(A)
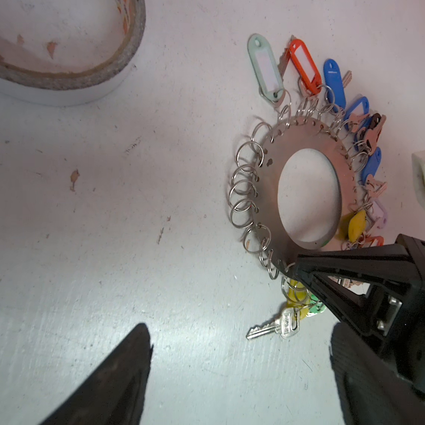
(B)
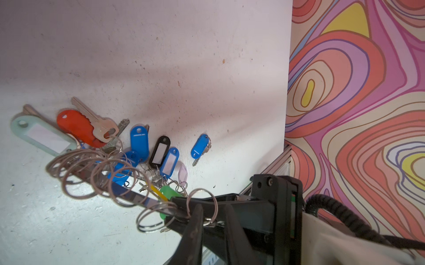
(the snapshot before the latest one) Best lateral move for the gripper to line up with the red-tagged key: right.
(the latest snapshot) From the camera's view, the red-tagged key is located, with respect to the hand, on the left.
